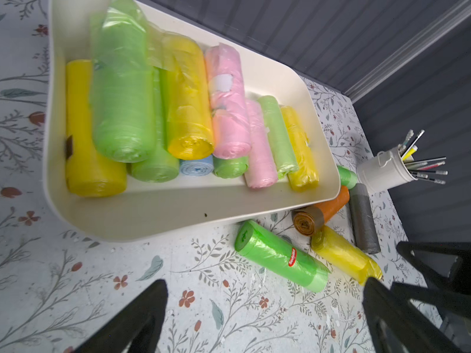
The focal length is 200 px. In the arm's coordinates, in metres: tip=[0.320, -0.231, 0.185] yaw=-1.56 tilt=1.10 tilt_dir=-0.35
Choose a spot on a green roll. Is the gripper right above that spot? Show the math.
Green roll: at (259, 245)
Where the gripper would land: (174, 293)
Error right in the image ≈ 0.083 m
Error up in the image ≈ 0.050 m
Image right, in the arm's axes = (cos(yaw), sin(yaw)) = (cos(-1.56), sin(-1.56)) = (0.011, -1.000)
Image up, in the arm's axes = (-sin(yaw), cos(yaw)) = (1.000, 0.011)
Move = error right × image right + error up × image up = 0.083 × (0.011, -1.000) + 0.050 × (1.000, 0.011) = (0.051, -0.082) m
Goal = tip + move = (0.320, -0.231) + (0.051, -0.082) = (0.371, -0.313) m
Distance to move = √(0.051² + (-0.082)²) = 0.097 m
Lined up (within 0.02 m)? 0.097 ≥ 0.02, so no
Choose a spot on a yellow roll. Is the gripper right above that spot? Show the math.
Yellow roll: at (329, 244)
Where the gripper would land: (174, 293)
Error right in the image ≈ 0.224 m
Error up in the image ≈ 0.069 m
Image right, in the arm's axes = (cos(yaw), sin(yaw)) = (cos(-1.56), sin(-1.56)) = (0.011, -1.000)
Image up, in the arm's axes = (-sin(yaw), cos(yaw)) = (1.000, 0.011)
Move = error right × image right + error up × image up = 0.224 × (0.011, -1.000) + 0.069 × (1.000, 0.011) = (0.071, -0.223) m
Goal = tip + move = (0.320, -0.231) + (0.071, -0.223) = (0.391, -0.454) m
Distance to move = √(0.071² + (-0.223)²) = 0.234 m
Lined up (within 0.02 m)? 0.234 ≥ 0.02, so no
